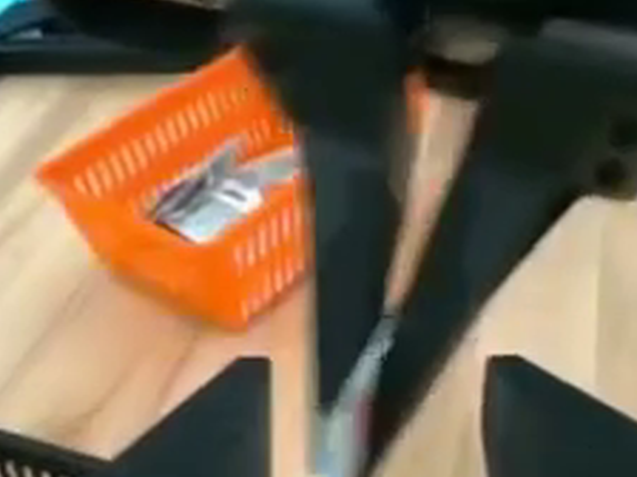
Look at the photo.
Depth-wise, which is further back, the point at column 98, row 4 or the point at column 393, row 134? point at column 98, row 4
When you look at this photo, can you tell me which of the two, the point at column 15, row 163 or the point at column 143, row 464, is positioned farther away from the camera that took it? point at column 15, row 163
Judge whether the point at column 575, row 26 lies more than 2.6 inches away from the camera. Yep
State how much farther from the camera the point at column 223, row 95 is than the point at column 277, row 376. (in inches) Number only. 4.6
